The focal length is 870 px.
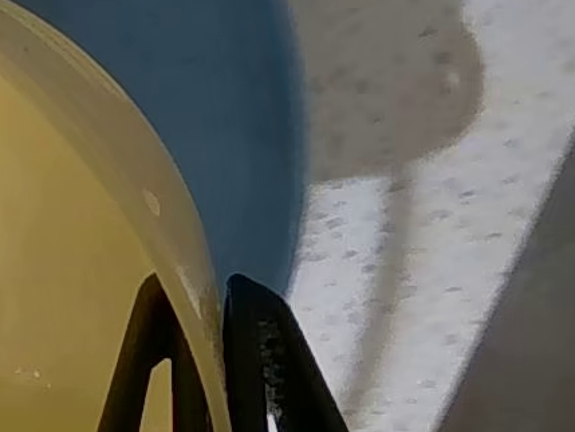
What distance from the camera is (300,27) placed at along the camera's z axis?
19.7cm

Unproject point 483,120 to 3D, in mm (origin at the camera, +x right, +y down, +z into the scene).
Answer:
(44, -21, 219)

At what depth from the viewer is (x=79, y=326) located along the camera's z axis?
151 mm

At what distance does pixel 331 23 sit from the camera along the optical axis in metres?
0.199

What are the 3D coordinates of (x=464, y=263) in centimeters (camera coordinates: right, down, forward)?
(4.2, 1.2, 22.8)

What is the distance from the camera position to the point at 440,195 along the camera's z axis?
22.1cm

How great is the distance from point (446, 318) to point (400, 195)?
0.036 meters

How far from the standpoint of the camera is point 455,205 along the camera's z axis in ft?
0.730

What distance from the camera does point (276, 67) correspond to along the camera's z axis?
0.577ft

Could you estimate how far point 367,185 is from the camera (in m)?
0.212

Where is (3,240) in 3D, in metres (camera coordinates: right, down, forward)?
(-0.050, 0.004, 0.151)

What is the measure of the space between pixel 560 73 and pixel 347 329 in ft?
0.251

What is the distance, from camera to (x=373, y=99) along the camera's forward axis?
0.207m

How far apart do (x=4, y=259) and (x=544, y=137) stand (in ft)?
0.446

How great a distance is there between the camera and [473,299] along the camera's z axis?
9.11 inches
